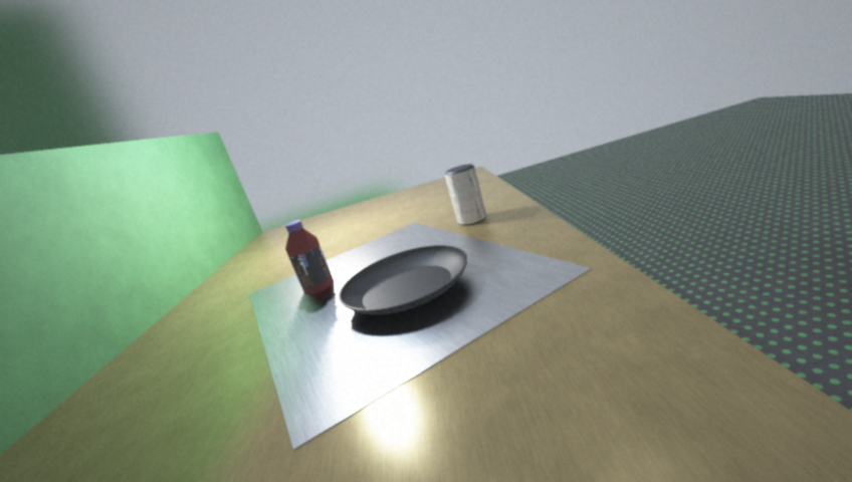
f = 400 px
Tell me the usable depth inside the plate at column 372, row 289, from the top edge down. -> about 2.4 centimeters
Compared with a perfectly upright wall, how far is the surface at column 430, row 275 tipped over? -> about 90°
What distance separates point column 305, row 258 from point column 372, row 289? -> about 14.7 centimeters
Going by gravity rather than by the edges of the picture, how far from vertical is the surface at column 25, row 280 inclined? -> about 0°
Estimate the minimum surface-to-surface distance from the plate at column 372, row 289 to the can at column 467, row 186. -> about 16.7 centimeters
